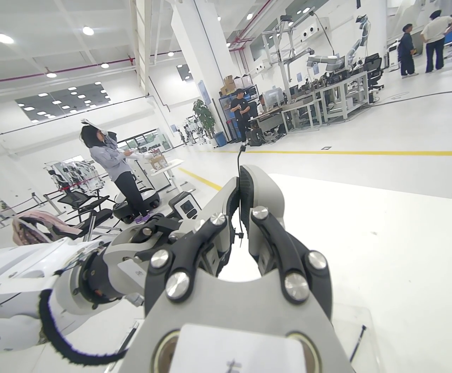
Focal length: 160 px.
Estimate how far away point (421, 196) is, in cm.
38.7
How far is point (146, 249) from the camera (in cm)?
14.9
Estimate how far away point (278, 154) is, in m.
3.208
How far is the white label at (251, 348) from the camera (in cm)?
4.4
